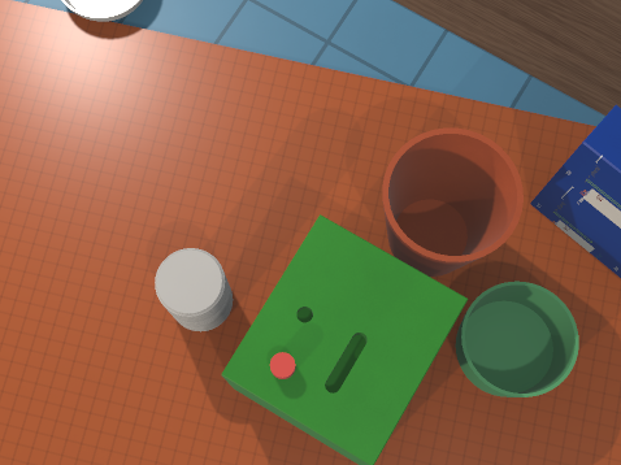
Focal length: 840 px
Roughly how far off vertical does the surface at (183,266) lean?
approximately 90°
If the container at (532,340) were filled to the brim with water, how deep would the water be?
approximately 3 cm
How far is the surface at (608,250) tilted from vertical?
approximately 0°
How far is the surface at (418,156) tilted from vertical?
approximately 8°
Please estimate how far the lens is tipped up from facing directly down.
approximately 16°
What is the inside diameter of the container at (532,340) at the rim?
approximately 6 cm
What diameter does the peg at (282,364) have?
approximately 1 cm
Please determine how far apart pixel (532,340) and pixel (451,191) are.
approximately 9 cm
